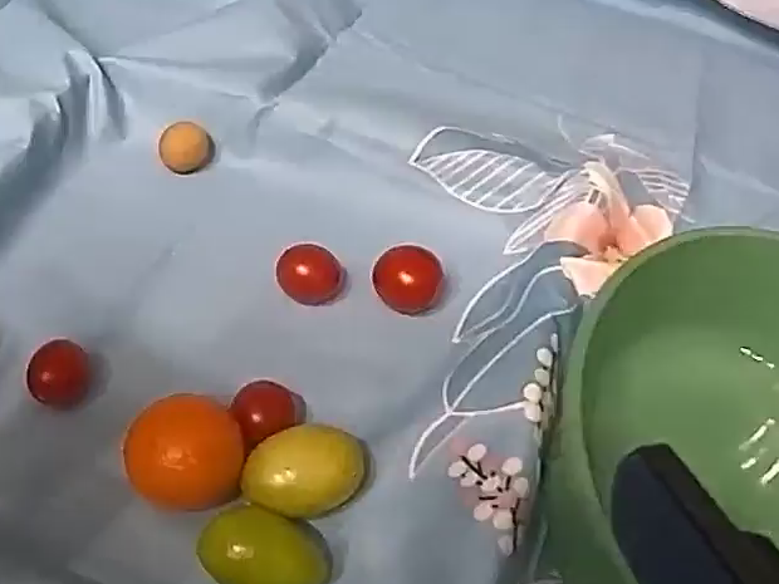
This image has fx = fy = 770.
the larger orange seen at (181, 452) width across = 1.8 inches
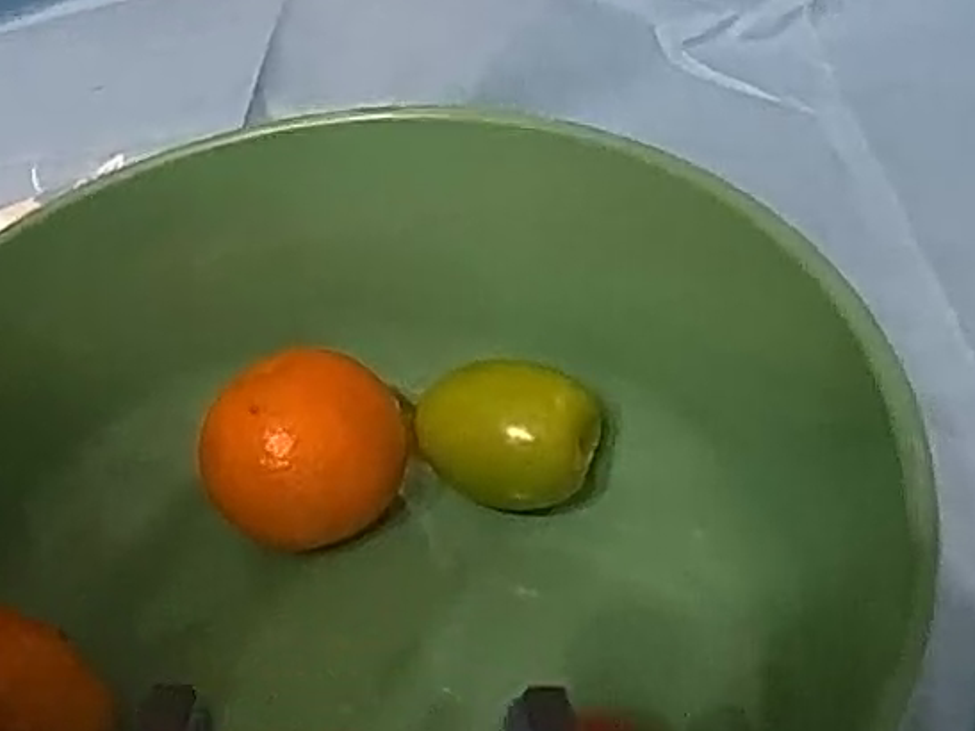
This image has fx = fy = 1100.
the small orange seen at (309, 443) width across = 1.8 inches
